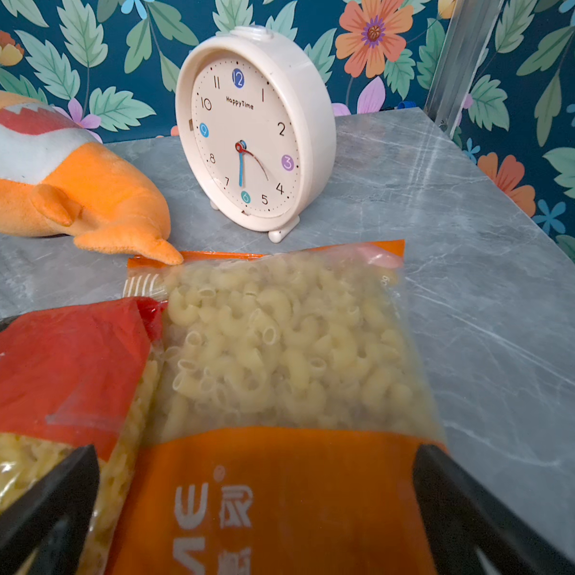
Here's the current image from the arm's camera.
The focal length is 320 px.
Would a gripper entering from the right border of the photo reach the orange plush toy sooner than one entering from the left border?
no
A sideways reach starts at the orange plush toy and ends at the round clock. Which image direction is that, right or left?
right
